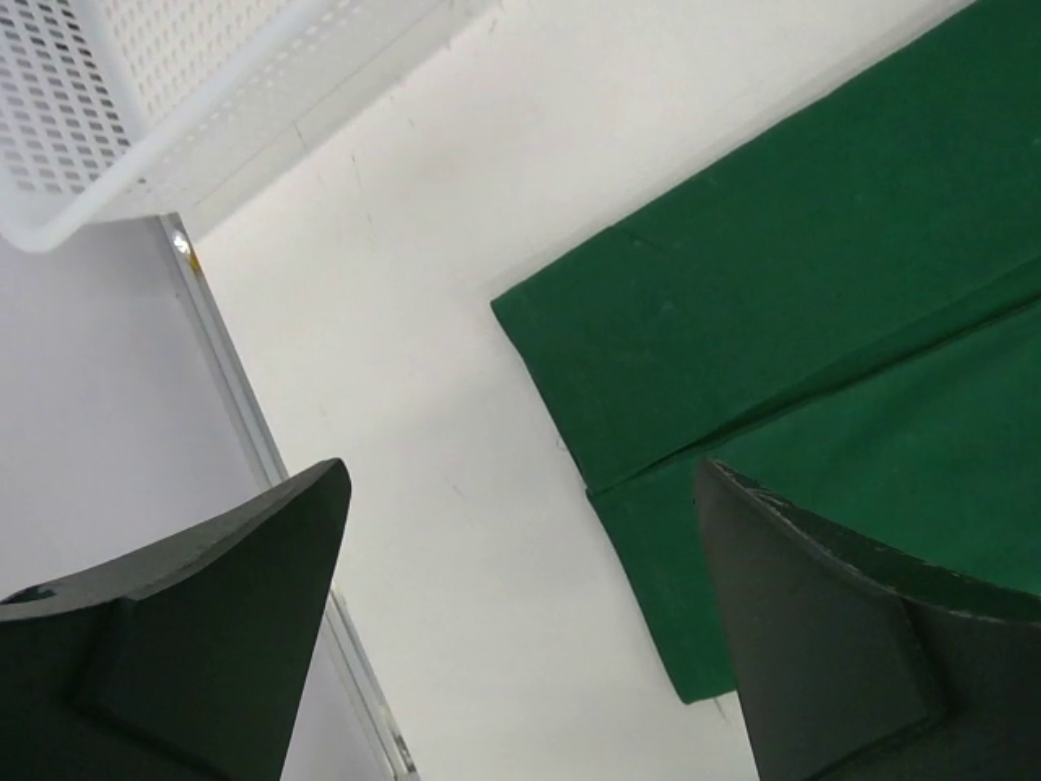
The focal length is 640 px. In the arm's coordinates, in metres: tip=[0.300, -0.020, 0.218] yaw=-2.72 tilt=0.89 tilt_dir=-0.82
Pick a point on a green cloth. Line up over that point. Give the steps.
Green cloth: at (858, 243)
Where the gripper would land: (663, 410)
Gap right in the picture ≈ 0.090 m
Gap up in the picture ≈ 0.081 m
Picture right, in the arm's axes = (cos(yaw), sin(yaw)) = (cos(-2.72), sin(-2.72)) = (-0.912, -0.409)
Picture up, in the arm's axes = (-sin(yaw), cos(yaw)) = (0.409, -0.912)
Move = gap right · picture right + gap up · picture up = 0.090 · (-0.912, -0.409) + 0.081 · (0.409, -0.912) = (-0.049, -0.111) m
Goal = tip + move = (0.300, -0.020) + (-0.049, -0.111) = (0.251, -0.131) m
Distance to move = √((-0.049)² + (-0.111)²) = 0.121 m
Already lined up (within 0.02 m)? 0.121 ≥ 0.02, so no
